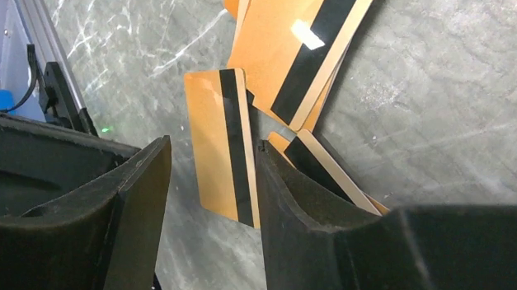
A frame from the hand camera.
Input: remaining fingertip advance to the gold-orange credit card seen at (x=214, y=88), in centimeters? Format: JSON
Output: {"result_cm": 5.1}
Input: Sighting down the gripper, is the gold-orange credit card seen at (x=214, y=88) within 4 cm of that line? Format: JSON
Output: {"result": true}
